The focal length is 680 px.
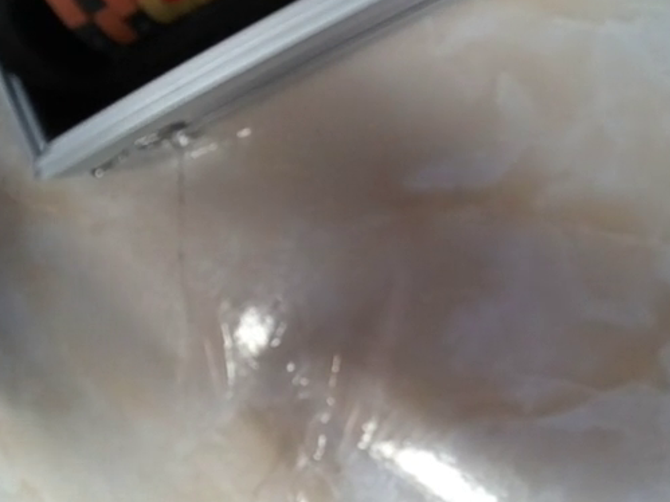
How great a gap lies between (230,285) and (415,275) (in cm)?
3.6

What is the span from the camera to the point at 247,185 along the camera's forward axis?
0.128m

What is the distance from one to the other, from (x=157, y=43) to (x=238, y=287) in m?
0.051

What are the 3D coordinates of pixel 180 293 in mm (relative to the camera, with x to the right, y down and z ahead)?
(-31, 8, 135)

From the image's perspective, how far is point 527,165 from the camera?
4.57 inches

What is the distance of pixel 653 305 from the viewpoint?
4.54 inches

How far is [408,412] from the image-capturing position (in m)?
0.129

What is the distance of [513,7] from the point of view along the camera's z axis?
0.112 metres

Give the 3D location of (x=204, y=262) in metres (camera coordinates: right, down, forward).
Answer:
(-0.025, 0.002, 0.133)

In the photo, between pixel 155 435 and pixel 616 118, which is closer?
pixel 616 118

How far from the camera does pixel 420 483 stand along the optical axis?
5.15 inches

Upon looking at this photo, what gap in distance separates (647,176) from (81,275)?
11.3 cm

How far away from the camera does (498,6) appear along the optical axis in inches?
4.42

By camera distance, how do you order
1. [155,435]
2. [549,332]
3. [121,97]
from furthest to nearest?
[155,435] > [549,332] > [121,97]

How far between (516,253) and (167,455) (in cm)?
8.4

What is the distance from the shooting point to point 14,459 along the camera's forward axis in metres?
0.153

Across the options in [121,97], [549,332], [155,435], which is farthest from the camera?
[155,435]

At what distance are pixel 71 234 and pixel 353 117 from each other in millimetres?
64

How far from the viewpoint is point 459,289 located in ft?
0.402

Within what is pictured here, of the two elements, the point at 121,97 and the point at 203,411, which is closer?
the point at 121,97

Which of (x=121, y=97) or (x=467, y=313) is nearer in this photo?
(x=121, y=97)

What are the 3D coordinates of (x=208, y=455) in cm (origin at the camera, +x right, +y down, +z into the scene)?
(-2.7, 4.3, 14.0)
